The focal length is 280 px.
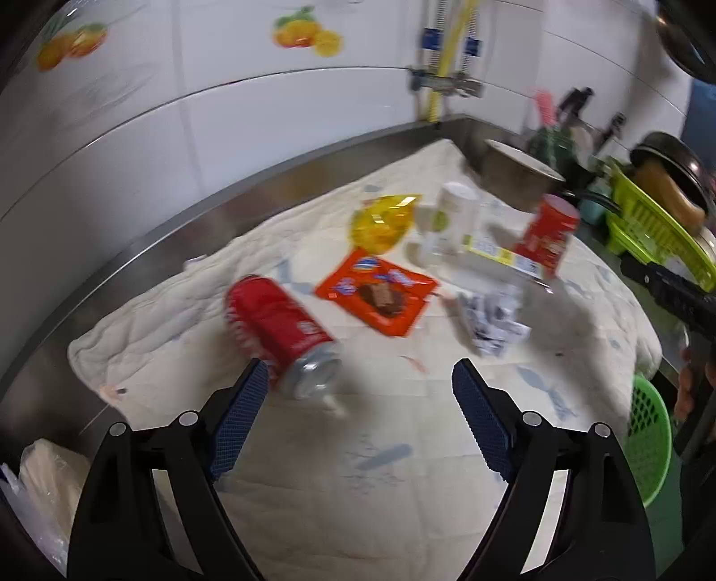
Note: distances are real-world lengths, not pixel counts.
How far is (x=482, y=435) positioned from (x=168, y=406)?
0.857ft

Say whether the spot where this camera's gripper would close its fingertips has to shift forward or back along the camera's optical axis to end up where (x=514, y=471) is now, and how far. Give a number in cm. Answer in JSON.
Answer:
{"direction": "back", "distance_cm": 7.6}

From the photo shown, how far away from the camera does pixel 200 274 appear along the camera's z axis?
0.224 metres

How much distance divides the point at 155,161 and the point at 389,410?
0.303 m

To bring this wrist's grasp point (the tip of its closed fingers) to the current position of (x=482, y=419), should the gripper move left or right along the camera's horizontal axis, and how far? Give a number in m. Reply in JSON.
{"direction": "right", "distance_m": 0.042}

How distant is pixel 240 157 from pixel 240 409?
0.253m

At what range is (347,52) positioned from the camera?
249 mm

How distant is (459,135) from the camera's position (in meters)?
0.575

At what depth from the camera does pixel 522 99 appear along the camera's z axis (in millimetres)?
456

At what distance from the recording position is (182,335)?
239 millimetres

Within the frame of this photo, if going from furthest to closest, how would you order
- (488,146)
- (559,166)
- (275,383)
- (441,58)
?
(559,166) → (488,146) → (441,58) → (275,383)

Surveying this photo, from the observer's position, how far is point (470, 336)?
11.06 inches

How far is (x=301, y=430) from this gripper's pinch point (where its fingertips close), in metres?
0.125

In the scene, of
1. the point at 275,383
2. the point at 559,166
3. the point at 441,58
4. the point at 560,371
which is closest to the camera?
the point at 275,383

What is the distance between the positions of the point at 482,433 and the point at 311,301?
0.798 ft

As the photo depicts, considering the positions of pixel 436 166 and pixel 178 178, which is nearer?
pixel 178 178

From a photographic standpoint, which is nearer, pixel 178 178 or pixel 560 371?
pixel 178 178

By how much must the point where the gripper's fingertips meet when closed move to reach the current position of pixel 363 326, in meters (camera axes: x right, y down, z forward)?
(0.003, 0.004, 0.153)

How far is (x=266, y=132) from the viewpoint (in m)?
0.249

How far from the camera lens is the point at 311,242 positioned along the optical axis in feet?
1.153

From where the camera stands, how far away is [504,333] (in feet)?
0.763

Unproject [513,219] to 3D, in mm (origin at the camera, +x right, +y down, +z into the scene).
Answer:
(288, -131, 450)

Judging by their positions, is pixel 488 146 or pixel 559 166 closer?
pixel 488 146

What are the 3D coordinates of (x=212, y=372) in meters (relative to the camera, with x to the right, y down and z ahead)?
(-0.142, 0.080, 0.228)

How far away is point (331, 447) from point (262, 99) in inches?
13.08

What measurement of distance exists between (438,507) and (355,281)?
0.772 ft

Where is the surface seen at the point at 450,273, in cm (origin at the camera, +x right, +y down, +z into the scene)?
(11.6, -1.9, 34.1)
